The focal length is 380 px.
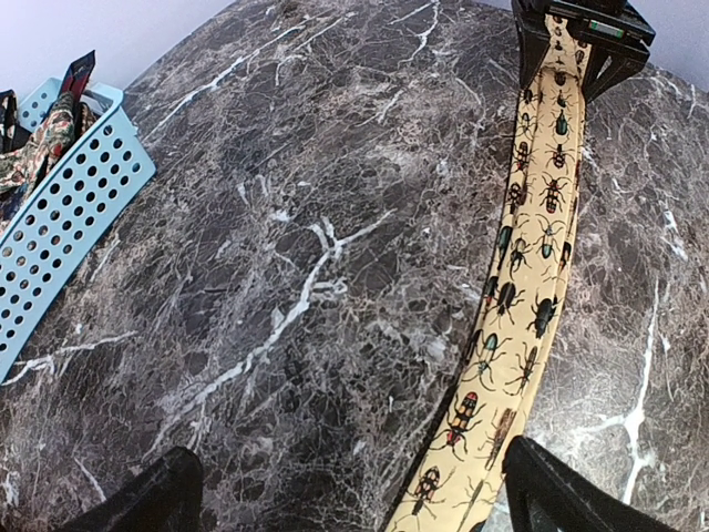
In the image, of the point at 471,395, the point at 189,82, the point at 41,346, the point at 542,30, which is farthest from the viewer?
the point at 189,82

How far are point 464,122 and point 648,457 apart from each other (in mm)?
274

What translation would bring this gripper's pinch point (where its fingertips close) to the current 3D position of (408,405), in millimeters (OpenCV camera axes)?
(32, 20, 102)

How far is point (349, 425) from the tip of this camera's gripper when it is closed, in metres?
0.11

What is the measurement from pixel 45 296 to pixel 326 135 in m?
0.27

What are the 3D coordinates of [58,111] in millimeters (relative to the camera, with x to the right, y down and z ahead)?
(-219, -119, 216)

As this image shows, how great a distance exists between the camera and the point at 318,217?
25.7 cm

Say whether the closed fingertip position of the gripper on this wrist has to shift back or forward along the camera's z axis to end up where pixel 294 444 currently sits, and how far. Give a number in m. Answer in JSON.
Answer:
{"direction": "forward", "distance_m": 0.100}

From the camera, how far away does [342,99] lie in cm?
31.2

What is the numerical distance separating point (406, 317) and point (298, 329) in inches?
2.51

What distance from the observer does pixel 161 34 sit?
426mm

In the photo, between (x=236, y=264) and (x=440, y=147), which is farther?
(x=440, y=147)

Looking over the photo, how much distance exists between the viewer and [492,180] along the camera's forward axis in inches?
9.96

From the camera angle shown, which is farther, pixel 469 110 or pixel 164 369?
pixel 469 110

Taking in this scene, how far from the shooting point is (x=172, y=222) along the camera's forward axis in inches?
10.85

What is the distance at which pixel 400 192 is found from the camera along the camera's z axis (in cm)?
25.8

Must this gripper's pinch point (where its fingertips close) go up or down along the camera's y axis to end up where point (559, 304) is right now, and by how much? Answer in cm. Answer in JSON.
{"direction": "up", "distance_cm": 3.2}

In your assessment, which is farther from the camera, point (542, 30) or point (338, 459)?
point (542, 30)

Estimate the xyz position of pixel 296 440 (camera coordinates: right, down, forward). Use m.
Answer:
(-0.027, 0.095, 0.193)

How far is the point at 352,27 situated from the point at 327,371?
1.218ft

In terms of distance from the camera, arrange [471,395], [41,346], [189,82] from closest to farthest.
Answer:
[471,395]
[41,346]
[189,82]

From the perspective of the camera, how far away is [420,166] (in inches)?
10.48

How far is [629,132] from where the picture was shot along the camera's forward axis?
26.0cm

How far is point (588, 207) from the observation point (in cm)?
23.3

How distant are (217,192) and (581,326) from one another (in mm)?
273

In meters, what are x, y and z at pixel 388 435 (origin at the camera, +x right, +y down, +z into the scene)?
(0.023, 0.089, 0.189)
